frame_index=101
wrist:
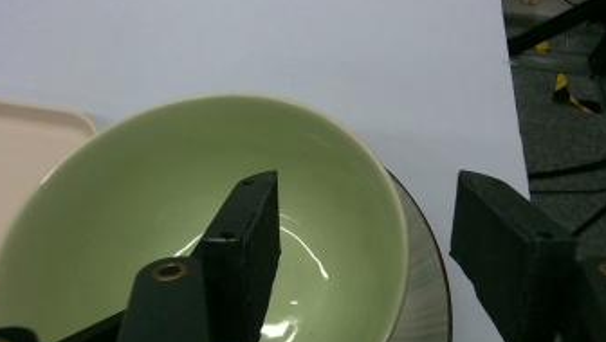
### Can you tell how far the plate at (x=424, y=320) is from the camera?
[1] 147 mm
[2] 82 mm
1

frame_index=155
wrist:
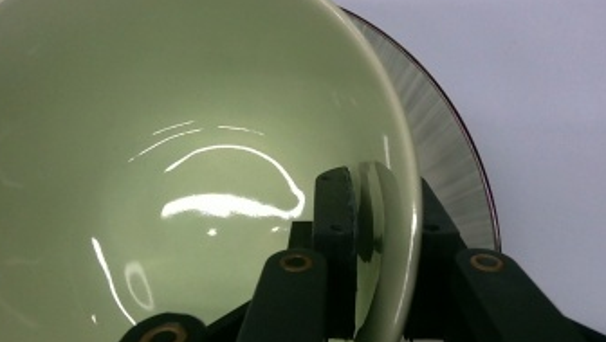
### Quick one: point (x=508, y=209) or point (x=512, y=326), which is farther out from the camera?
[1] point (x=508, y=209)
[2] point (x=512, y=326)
1

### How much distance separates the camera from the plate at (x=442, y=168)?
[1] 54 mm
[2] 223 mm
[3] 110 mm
3

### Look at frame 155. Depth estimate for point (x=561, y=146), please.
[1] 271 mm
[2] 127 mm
2

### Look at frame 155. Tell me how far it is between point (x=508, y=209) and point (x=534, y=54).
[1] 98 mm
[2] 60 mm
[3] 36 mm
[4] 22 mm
2

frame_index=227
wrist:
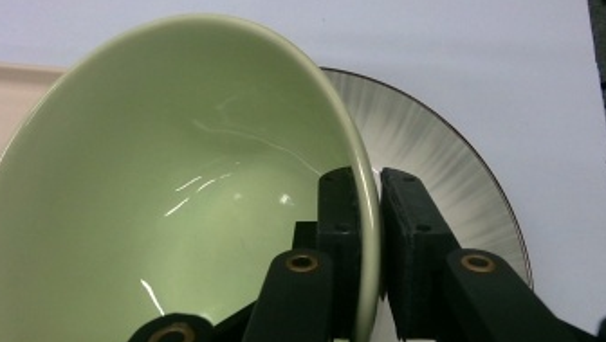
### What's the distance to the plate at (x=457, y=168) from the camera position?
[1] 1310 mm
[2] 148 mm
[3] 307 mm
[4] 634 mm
2

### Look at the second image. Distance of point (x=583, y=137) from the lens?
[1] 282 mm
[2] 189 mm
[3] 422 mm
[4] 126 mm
4

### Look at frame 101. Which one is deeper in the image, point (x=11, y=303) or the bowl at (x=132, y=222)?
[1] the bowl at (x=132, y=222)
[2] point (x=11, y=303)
1

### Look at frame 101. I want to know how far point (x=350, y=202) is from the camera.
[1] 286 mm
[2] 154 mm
2

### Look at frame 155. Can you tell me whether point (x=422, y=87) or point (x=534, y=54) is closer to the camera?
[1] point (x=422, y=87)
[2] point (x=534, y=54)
1

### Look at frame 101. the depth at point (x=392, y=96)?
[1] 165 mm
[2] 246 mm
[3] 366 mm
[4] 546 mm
2

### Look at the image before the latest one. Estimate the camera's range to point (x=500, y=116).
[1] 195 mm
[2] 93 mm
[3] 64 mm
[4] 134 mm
4

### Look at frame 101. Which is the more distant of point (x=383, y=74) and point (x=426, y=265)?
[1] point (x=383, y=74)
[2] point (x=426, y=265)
1

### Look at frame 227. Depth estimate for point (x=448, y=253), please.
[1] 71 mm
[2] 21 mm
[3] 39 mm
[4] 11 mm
1

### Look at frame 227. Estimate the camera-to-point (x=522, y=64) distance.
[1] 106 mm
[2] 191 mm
2

